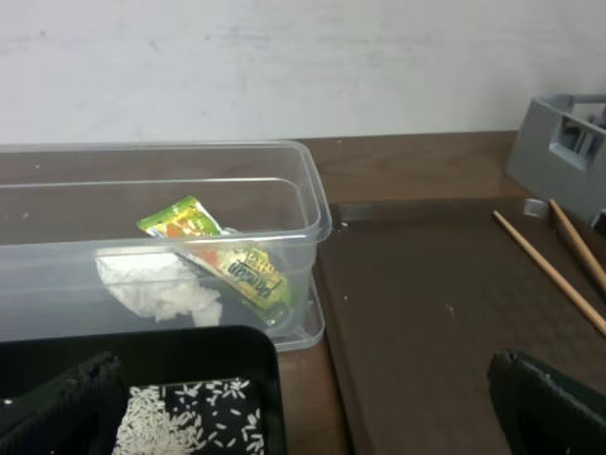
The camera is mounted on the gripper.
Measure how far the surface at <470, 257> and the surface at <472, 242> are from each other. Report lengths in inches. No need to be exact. 1 in.
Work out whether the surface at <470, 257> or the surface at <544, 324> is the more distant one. The surface at <470, 257>.
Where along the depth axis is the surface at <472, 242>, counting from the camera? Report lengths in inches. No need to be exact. 16 in.
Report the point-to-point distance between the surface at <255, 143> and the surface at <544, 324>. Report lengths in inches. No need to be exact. 11 in.
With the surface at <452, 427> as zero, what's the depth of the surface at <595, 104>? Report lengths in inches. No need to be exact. 12 in.
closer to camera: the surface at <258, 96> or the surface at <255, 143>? The surface at <255, 143>.
